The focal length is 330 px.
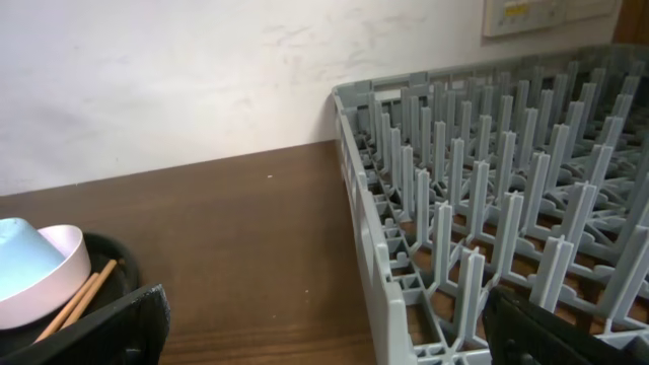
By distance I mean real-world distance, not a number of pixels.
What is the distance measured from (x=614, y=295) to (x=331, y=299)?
0.704 ft

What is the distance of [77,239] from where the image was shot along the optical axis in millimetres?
369

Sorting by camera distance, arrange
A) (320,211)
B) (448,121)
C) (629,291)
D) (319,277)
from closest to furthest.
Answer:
(629,291), (319,277), (320,211), (448,121)

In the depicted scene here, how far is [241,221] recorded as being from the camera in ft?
1.418

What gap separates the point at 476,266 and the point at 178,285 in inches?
11.46

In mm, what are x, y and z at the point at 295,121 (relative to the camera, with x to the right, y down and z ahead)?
(-47, -108, 595)

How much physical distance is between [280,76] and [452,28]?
0.297 metres

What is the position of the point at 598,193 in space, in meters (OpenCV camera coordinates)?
(0.308, 0.013, 0.361)

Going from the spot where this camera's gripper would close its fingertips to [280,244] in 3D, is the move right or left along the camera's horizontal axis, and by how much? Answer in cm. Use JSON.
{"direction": "left", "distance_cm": 4.7}

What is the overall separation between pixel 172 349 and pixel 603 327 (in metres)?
0.341

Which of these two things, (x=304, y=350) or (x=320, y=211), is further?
(x=320, y=211)

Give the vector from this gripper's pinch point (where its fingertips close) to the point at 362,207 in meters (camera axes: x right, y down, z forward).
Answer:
(0.032, -0.015, 0.158)

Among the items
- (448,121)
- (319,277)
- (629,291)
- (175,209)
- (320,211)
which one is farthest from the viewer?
(448,121)

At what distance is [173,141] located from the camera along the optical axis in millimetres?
596

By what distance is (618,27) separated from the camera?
0.563 meters

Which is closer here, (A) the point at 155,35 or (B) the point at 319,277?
(B) the point at 319,277

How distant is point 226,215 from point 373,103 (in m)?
0.287

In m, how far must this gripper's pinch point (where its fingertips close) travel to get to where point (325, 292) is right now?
0.226

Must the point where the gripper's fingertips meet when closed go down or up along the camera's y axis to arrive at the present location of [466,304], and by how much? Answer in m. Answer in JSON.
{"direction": "down", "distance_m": 0.048}

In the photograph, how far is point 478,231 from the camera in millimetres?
332

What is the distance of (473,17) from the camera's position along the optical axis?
0.535 meters

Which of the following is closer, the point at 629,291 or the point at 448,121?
the point at 629,291

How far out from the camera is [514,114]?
508 mm

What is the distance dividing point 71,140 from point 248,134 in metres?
0.314

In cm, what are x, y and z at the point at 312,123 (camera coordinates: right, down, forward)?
(-1.6, -10.5, 59.8)

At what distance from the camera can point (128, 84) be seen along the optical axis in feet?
1.779

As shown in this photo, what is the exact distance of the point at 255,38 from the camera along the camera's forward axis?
52.2 cm
